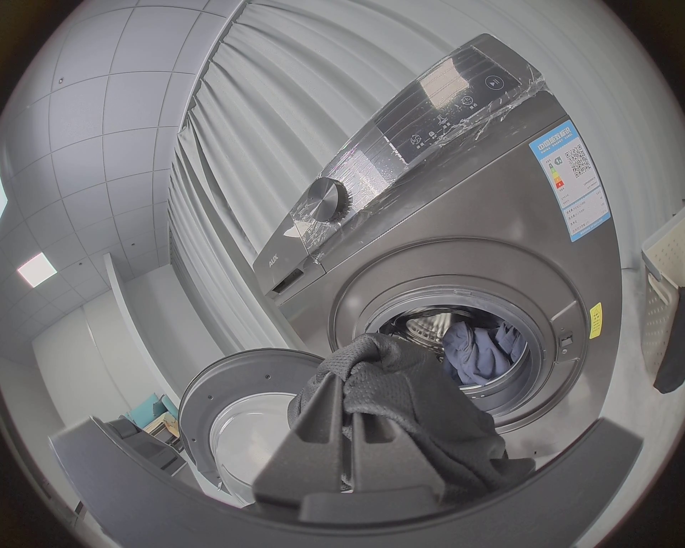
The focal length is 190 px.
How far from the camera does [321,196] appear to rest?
0.234 meters

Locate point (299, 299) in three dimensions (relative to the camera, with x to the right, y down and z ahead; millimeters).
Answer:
(-88, 53, 371)

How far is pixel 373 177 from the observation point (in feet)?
0.648

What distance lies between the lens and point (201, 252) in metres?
1.572

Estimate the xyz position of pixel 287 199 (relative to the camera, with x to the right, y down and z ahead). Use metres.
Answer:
(-0.307, -0.409, 0.957)

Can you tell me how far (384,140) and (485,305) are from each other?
229 mm

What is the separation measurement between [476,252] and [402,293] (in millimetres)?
113

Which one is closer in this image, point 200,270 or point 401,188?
point 401,188

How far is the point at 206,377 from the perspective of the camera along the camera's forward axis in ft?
0.914

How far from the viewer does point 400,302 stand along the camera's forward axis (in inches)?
10.15

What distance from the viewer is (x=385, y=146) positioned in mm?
179

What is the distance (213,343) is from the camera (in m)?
3.199

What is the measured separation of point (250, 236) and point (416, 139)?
4.168 feet

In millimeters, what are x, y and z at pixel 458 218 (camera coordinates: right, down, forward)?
(123, -58, 173)

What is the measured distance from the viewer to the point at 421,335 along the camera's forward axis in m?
0.604

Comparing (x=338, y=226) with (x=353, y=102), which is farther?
(x=353, y=102)

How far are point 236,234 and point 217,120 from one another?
0.960m

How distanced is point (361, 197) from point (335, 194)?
1.31 inches

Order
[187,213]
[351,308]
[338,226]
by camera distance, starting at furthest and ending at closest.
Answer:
[187,213] → [351,308] → [338,226]

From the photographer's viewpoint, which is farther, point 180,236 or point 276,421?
point 180,236

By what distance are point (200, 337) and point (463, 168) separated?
4437 mm

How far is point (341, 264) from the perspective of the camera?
0.911 ft

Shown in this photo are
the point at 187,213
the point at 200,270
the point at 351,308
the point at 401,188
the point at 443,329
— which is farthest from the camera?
the point at 200,270
